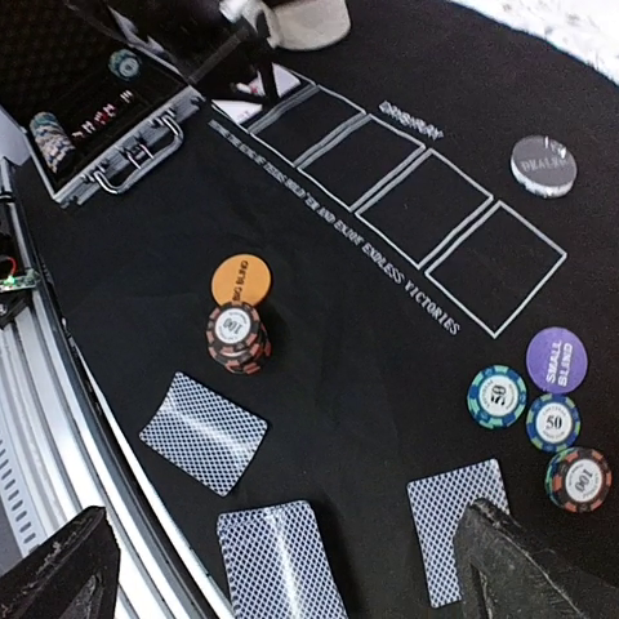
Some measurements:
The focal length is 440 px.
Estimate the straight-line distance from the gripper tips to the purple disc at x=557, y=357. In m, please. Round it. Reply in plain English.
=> About 0.25 m straight-line.
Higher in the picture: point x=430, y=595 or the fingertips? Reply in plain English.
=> In the picture, the fingertips appear higher than point x=430, y=595.
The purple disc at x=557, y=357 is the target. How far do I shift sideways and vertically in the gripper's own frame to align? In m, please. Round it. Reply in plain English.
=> Go 0.19 m to the right and 0.05 m down.
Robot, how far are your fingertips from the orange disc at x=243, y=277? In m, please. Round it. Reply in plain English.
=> About 0.27 m straight-line.
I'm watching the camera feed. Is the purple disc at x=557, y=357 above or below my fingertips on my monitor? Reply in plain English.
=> The purple disc at x=557, y=357 appears above the fingertips in the photo.
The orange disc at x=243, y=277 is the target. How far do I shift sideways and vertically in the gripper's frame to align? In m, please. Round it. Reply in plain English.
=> The alignment correction needed for the orange disc at x=243, y=277 in gripper coordinates is 0.03 m to the left and 0.04 m down.
